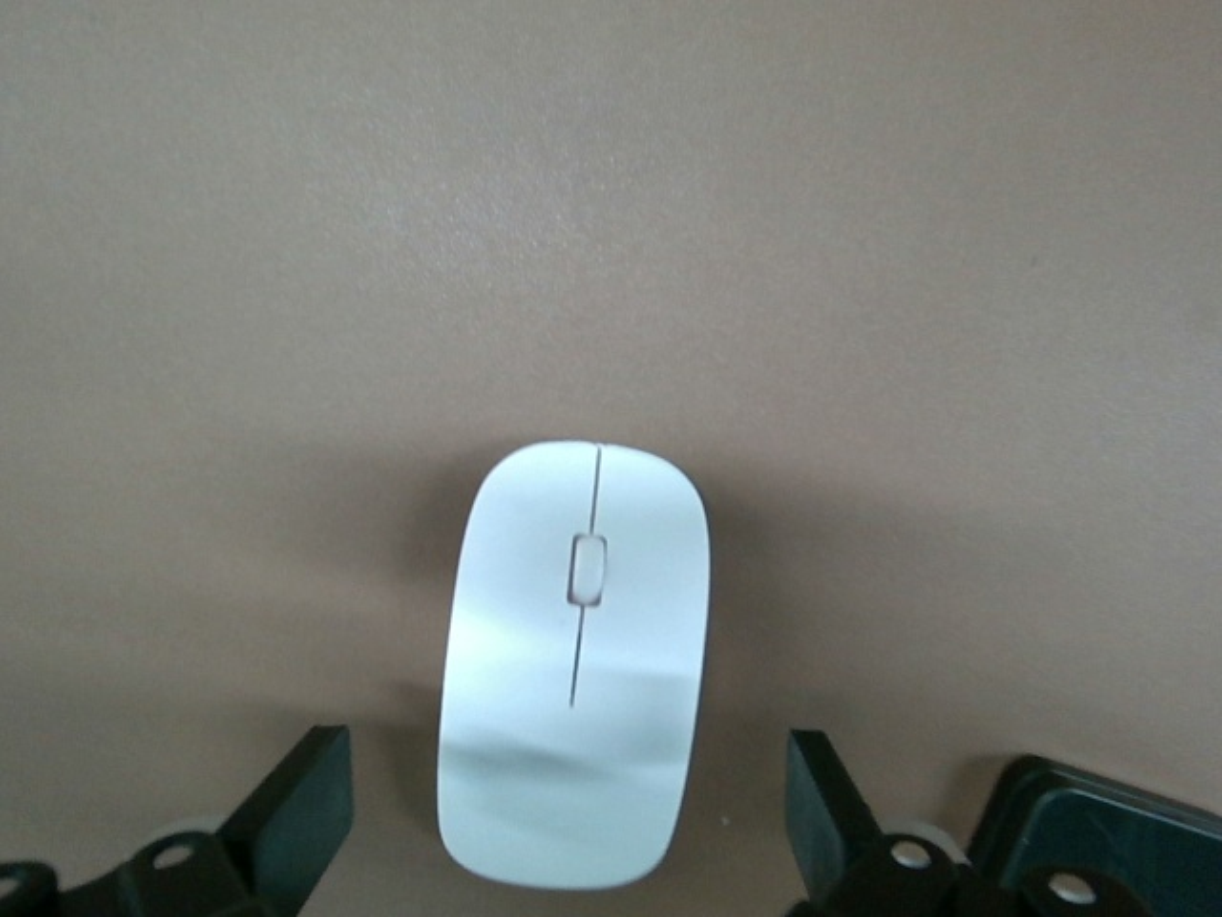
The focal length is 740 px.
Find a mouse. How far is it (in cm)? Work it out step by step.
Pixel: (579, 616)
Opposite edges: (448, 650), (700, 681)
Size in the image = √((700 - 448)² + (681 - 650)²) = 254 px
True size ≈ 5.8 cm
Depth = focal length · true size / size in the image = 740 · 5.8 / 254 = 16.9 cm
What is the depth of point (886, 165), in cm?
17.5
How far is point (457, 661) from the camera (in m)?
0.17
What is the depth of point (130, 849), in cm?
19.1
